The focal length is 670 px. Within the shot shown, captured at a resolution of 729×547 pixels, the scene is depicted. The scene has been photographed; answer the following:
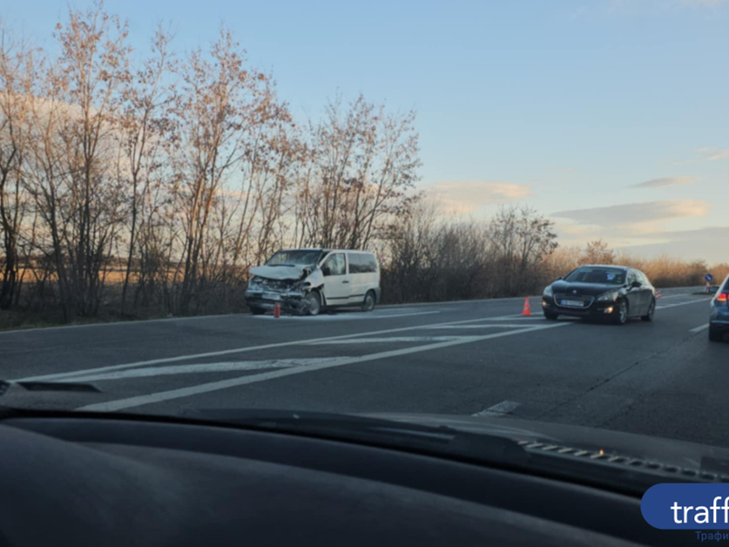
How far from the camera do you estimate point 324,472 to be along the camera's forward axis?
193cm

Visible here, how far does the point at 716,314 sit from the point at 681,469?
12.3m

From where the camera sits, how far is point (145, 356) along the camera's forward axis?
8.89 metres

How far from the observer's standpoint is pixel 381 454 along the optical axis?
6.88ft

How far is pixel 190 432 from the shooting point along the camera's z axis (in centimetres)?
233

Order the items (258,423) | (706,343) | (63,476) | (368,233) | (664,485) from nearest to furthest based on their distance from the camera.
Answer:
1. (63,476)
2. (664,485)
3. (258,423)
4. (706,343)
5. (368,233)

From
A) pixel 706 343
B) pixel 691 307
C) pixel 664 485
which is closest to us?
pixel 664 485

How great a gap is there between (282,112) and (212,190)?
4.14 metres

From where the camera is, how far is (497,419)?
3350mm

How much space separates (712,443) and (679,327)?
1189 cm

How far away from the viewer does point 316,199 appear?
29.9 m

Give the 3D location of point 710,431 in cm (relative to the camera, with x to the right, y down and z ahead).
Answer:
(295, 135, 573)

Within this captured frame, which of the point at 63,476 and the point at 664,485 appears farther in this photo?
the point at 664,485

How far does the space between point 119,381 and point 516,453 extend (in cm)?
476

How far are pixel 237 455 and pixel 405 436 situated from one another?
0.58 m

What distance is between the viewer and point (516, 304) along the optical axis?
91.1 feet

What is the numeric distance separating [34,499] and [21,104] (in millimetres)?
20705

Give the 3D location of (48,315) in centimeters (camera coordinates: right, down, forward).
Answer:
(-911, 122, 1936)

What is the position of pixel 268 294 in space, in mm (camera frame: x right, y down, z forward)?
(-2599, 579, 18231)

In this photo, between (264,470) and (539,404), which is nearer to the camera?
(264,470)

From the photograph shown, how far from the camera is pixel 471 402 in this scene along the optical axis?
6.55 m

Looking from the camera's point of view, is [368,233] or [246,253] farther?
[368,233]

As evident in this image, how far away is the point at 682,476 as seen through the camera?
2.01 metres
